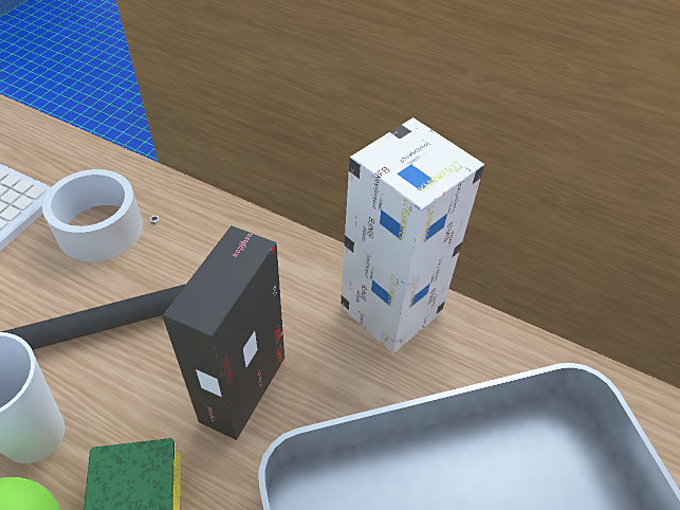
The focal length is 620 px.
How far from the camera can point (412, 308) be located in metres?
0.568

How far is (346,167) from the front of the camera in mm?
1069

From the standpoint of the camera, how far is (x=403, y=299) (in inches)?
21.16

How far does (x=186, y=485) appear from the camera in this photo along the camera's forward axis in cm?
52.1

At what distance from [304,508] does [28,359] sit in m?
0.254

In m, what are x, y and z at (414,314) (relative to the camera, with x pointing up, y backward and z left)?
(-0.056, -0.581, -0.069)

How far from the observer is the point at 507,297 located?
1.097 meters

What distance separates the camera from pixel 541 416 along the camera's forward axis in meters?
0.569

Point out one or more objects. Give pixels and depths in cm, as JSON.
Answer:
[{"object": "box", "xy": [230, 330], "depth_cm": 44.0}]

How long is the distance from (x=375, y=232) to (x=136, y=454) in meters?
0.265

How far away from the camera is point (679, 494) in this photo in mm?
475

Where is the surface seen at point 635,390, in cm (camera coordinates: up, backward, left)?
(-12.9, -59.2, -28.0)

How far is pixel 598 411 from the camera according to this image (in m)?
0.557

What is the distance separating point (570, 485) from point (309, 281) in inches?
12.31
